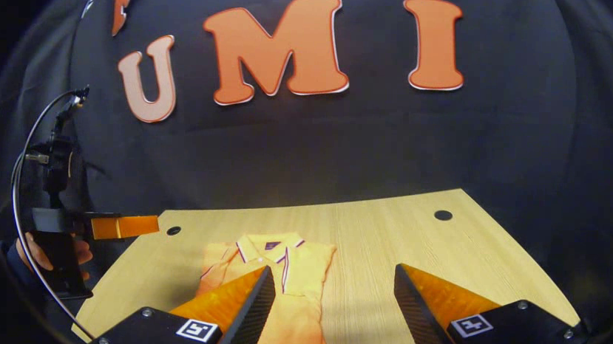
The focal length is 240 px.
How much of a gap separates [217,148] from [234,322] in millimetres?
638

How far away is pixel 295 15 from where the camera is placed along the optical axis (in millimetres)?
447

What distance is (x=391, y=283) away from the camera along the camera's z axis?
1.180ft

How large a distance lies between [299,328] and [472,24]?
84.1 cm

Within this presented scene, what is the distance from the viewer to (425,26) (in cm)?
42.2

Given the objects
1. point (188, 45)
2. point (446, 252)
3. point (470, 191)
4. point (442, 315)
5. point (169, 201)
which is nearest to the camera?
point (442, 315)

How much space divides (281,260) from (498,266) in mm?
453

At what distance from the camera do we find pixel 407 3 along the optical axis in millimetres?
396

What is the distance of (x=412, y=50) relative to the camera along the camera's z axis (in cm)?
46.5

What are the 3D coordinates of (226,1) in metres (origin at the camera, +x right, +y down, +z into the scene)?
(-0.220, -0.492, 0.434)

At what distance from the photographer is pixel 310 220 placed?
0.647 metres

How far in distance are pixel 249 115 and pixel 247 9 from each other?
323 mm

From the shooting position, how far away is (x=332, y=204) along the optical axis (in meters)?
0.725

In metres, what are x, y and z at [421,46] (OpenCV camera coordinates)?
(0.273, -0.350, 0.455)

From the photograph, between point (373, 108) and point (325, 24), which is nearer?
point (325, 24)

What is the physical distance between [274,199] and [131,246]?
495 millimetres

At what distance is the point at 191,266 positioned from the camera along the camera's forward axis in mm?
458

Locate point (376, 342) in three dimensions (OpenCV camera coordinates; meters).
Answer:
(0.089, 0.271, 0.240)

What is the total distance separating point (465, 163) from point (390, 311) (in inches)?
21.77

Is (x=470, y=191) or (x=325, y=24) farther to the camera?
(x=470, y=191)

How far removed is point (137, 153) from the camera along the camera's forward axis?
0.661 m

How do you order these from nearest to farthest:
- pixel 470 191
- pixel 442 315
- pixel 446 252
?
1. pixel 442 315
2. pixel 446 252
3. pixel 470 191

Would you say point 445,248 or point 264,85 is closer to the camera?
point 445,248
